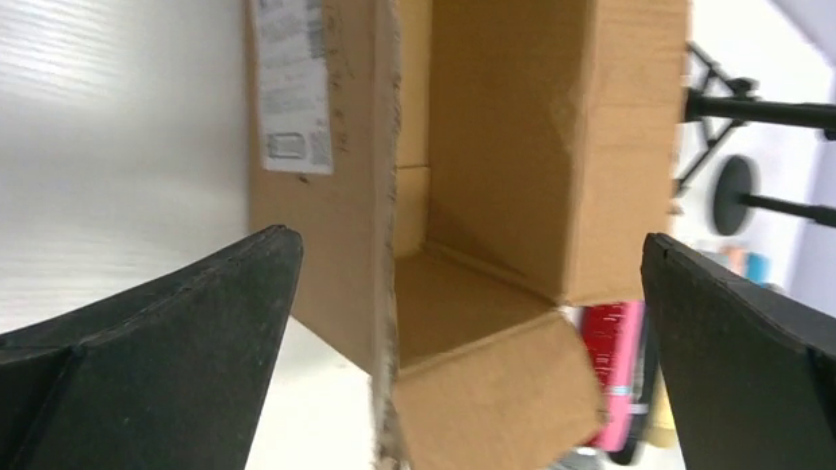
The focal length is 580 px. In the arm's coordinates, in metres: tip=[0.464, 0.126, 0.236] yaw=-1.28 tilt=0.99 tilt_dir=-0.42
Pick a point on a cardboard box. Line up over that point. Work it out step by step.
Cardboard box: at (469, 11)
Spot straight below the gripper: (183, 148)
Offset right in the picture ≈ 0.160 m
Offset up in the picture ≈ 0.075 m
Picture right, in the arm's axes = (cos(yaw), sin(yaw)) = (cos(-1.28), sin(-1.28)) = (0.287, -0.958)
Picture up, in the arm's axes = (-sin(yaw), cos(yaw)) = (0.958, 0.287)
Move = offset right * picture right + offset up * picture up = 0.160 * (0.287, -0.958) + 0.075 * (0.958, 0.287) = (0.118, -0.132) m
New position = tip + move = (0.464, 0.126) + (0.118, -0.132) = (0.582, -0.006) m
Distance to move = sqrt(0.118^2 + (-0.132)^2) = 0.177 m
Lined up to begin with (within 0.02 m)? 0.177 >= 0.02, so no
